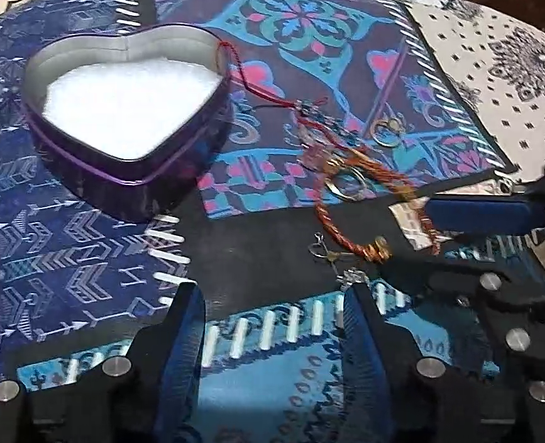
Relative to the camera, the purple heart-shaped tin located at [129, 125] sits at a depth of 15 centimetres.
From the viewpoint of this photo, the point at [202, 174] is 17 centimetres away.
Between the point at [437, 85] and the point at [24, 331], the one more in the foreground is the point at [24, 331].
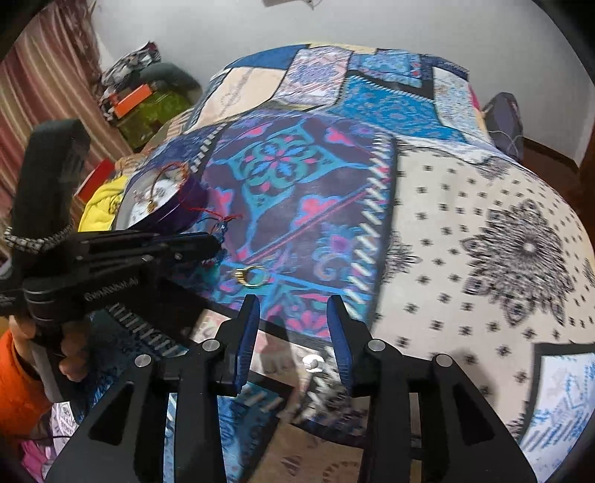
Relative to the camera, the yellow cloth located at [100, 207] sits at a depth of 43 centimetres.
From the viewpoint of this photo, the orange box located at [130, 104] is 101 centimetres away.
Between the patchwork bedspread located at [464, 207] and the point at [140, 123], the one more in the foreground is the patchwork bedspread located at [464, 207].
